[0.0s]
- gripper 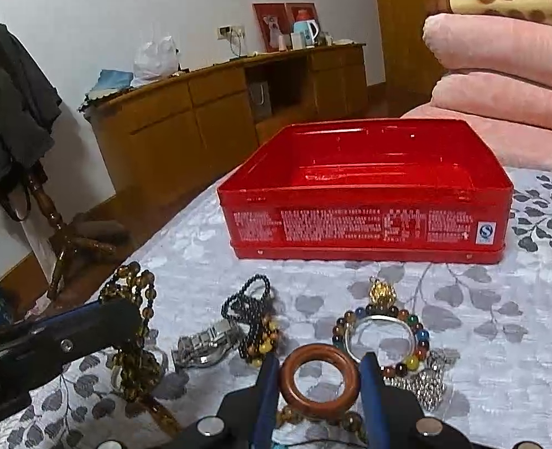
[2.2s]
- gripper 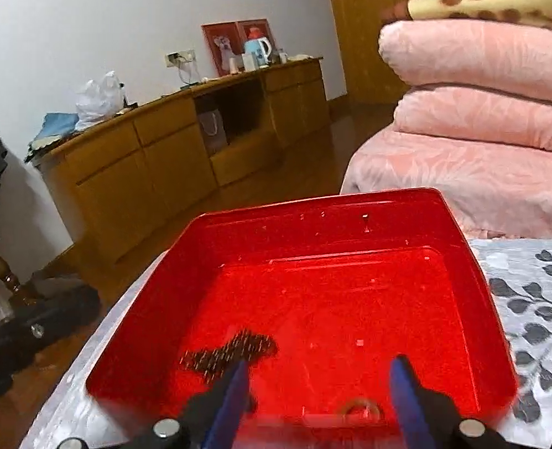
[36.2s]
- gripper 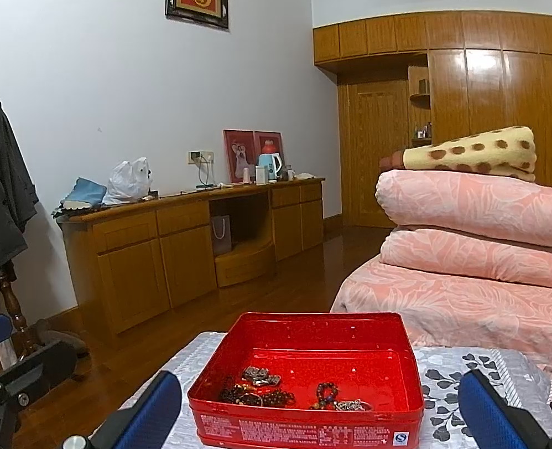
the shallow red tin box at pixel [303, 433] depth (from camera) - 287 mm
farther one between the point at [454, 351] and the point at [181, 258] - the point at [181, 258]
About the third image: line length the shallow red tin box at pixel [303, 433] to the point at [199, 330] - 1482 mm
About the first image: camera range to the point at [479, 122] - 770 mm
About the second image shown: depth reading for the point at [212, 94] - 2024 mm
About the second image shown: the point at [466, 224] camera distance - 608 mm
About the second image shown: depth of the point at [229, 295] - 334 mm
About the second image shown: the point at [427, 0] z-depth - 683 mm
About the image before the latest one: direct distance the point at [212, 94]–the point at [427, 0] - 1561 mm
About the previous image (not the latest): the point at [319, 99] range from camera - 2664 mm
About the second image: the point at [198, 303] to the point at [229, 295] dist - 33 mm
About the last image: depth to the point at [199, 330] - 1668 mm
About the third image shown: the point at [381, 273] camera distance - 992 mm
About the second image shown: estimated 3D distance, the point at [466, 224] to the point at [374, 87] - 3440 mm
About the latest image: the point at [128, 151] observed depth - 2050 mm
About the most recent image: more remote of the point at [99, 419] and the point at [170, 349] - the point at [170, 349]
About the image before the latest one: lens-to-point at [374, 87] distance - 3578 mm
